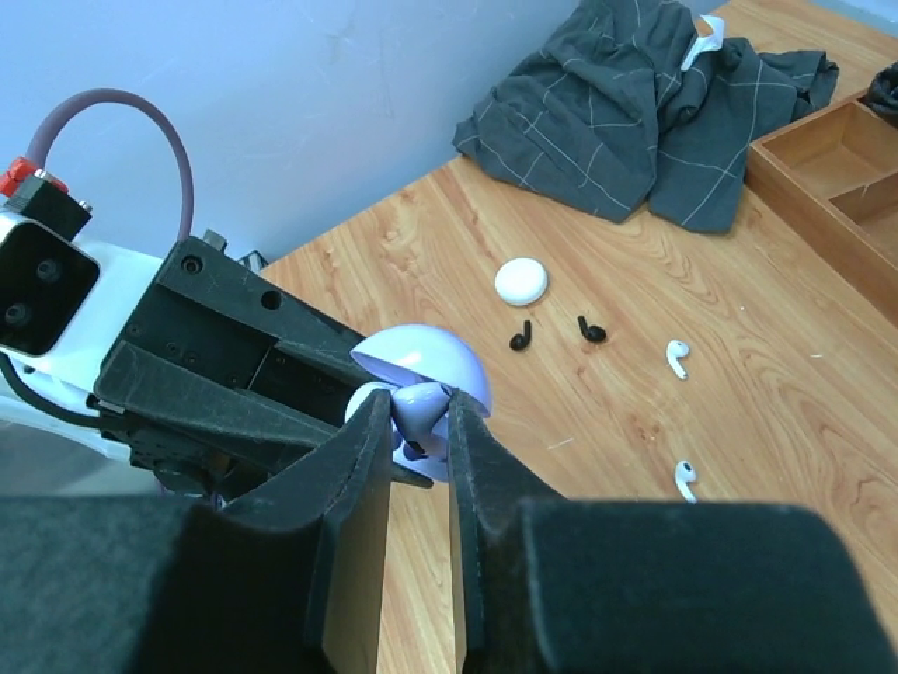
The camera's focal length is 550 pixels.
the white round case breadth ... 50 mm
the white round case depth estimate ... 512 mm
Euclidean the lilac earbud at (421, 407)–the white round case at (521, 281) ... 387 mm
